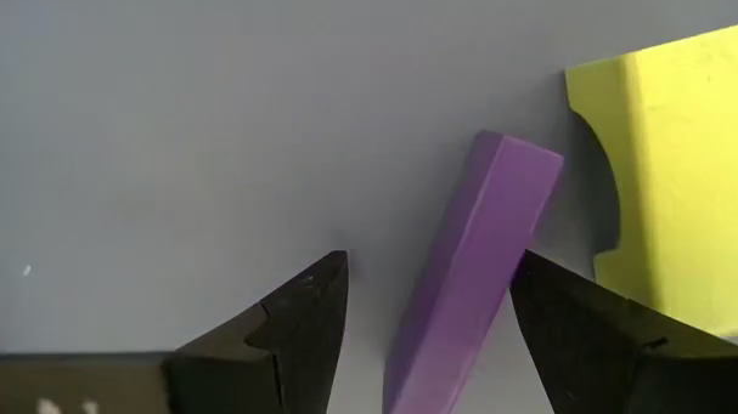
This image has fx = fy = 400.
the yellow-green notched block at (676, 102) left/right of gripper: right
